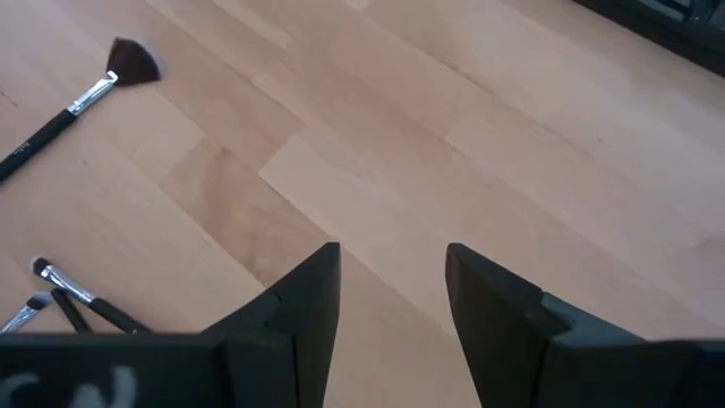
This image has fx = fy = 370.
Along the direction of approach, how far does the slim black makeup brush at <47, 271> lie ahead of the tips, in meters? 0.102 m
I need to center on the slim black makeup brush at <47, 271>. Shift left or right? left
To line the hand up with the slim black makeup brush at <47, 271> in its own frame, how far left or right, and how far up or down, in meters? 0.205 m to the left; 0.062 m down
